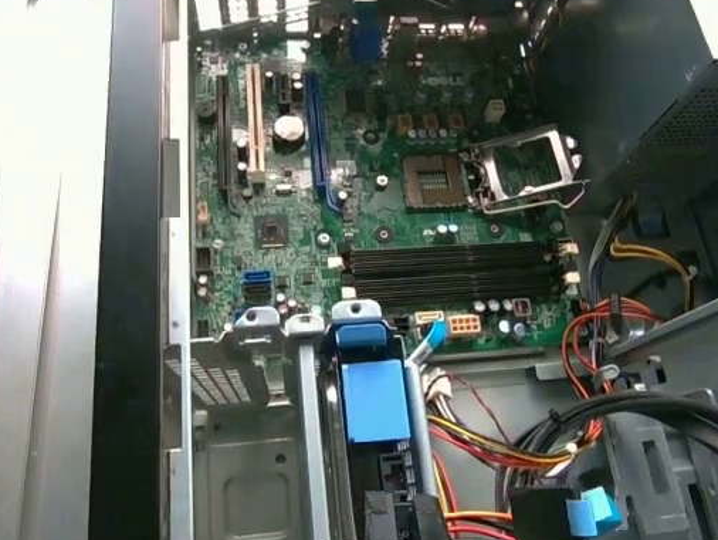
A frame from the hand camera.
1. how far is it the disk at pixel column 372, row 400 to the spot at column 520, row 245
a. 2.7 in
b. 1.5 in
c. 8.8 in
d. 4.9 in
c
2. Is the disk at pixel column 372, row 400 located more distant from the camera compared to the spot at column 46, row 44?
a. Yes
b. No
b
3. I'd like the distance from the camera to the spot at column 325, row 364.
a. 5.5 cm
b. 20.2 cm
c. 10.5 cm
b
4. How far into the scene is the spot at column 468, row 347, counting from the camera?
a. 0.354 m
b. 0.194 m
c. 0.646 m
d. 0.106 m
a
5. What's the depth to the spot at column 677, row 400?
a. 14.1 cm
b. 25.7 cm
b
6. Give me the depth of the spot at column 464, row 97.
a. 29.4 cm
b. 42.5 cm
b
